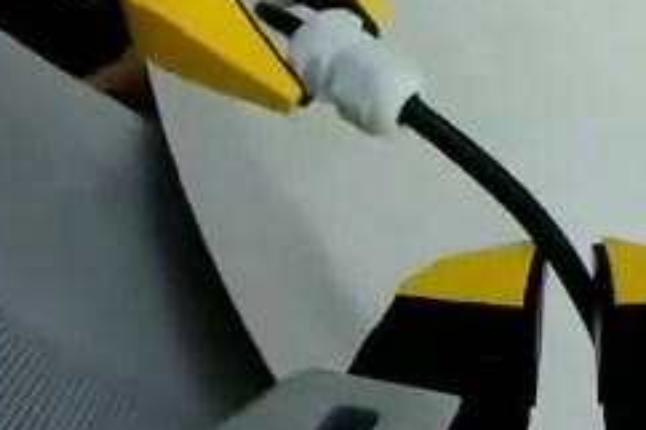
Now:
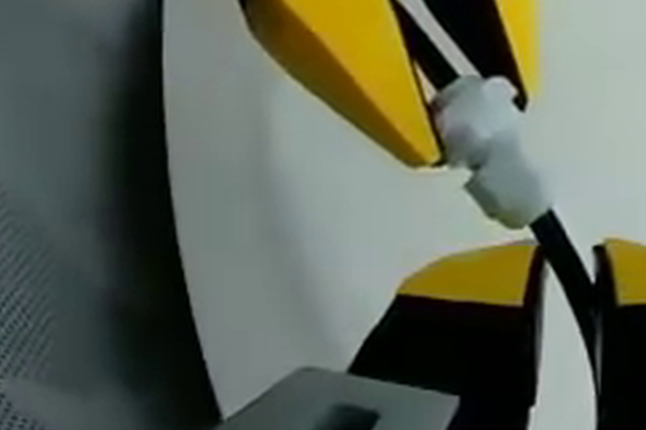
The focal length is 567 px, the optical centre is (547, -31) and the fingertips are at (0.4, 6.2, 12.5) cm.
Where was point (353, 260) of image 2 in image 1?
[369, 258]
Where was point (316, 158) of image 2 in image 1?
[314, 183]
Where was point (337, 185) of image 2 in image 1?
[338, 198]
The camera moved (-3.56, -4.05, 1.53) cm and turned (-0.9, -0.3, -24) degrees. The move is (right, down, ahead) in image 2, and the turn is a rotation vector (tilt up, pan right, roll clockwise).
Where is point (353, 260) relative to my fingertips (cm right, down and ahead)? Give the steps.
Same point in image 1: (369, 258)
Lens distortion: too large to triangulate
Estimated depth ≈ 22.6 cm
Right of the camera ≈ -9.0 cm
Down from the camera ≈ 13.4 cm
From the fingertips = (right, down, depth) − fingertips = (-9.0, 13.4, 22.6) − (0.4, 6.2, 12.5) = (-9.4, 7.2, 10.1) cm
Between the fingers? no
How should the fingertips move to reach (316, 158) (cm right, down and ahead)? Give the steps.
Same point in image 1: (314, 183)
Lens distortion: too large to triangulate
Estimated depth ≈ 25.8 cm
Right of the camera ≈ -11.7 cm
Down from the camera ≈ 9.5 cm
From the fingertips = (right, down, depth) − fingertips = (-11.7, 9.5, 25.8) − (0.4, 6.2, 12.5) = (-12.1, 3.3, 13.3) cm
Between the fingers? no
